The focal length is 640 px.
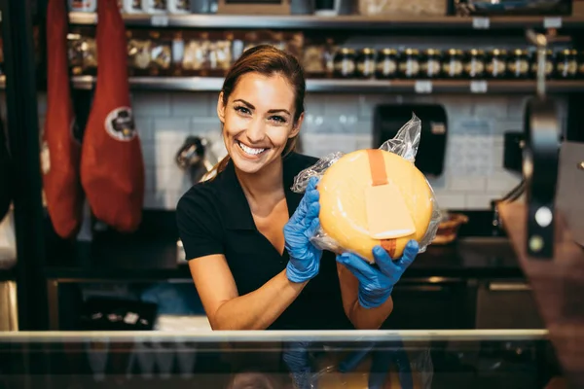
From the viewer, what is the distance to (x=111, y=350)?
1121 mm

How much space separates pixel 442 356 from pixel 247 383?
344 millimetres

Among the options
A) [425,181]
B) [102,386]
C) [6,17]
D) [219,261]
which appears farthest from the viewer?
[6,17]

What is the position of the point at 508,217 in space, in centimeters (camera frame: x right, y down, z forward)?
(116, 12, 345)

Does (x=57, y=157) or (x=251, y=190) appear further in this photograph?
(x=57, y=157)

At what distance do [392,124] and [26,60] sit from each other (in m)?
1.79

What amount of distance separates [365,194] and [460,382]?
37cm

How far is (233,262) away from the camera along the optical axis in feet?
5.57

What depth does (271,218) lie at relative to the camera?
1.74m

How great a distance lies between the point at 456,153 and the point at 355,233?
2.56m

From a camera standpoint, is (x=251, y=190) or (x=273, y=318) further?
(x=251, y=190)

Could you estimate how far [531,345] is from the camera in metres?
1.17

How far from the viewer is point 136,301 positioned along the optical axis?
120 inches

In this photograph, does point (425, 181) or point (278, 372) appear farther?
point (425, 181)

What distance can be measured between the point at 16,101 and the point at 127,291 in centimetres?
102

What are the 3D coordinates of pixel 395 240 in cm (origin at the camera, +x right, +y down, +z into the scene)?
(19, 9, 120)

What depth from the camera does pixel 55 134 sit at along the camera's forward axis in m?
2.96

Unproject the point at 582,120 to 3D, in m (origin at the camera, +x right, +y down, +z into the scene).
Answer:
(1.55, -0.40, 3.43)

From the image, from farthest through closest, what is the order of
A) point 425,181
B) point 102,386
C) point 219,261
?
1. point 219,261
2. point 425,181
3. point 102,386

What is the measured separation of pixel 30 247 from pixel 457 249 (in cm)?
205

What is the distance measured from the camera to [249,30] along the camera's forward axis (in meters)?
3.23

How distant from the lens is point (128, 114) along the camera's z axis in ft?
9.93

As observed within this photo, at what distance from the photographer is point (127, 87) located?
304cm
